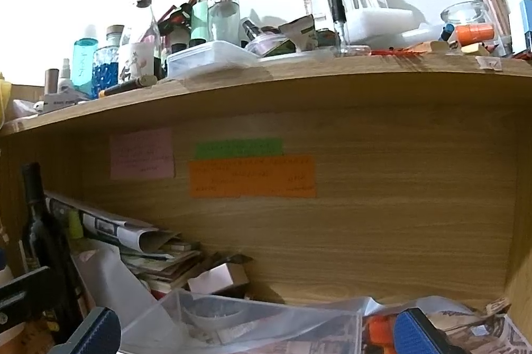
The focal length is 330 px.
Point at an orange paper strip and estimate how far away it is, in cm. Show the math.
Location: (281, 175)
Opposite edges: (252, 157), (252, 196)
Size in pixels = 196 - 157 = 39 px
Physical size: about 5.9 cm
Depth = focal length * physical size / size in pixels = 330 * 5.9 / 39 = 49.9 cm
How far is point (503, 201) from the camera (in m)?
0.38
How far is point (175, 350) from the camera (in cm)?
40.5
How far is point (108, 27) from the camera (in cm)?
34.2
